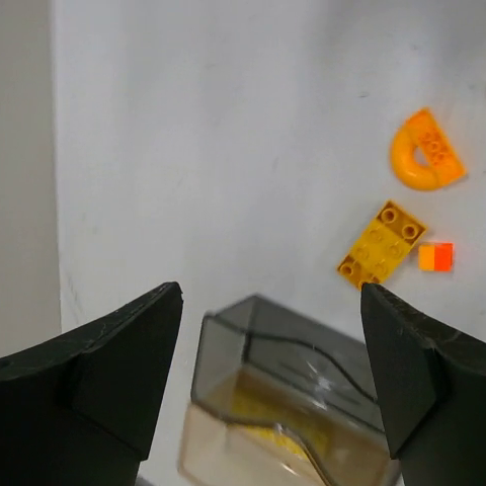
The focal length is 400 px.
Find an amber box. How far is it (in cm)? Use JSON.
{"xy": [245, 456], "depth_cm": 37.5}
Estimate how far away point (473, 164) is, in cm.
24.1
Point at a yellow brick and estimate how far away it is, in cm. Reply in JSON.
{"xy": [382, 241], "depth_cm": 25.8}
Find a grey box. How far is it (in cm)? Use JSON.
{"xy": [291, 349], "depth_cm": 33.0}
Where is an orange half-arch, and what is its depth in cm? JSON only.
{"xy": [425, 152], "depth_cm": 24.5}
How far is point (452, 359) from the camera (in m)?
0.076
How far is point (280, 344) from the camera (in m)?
0.334
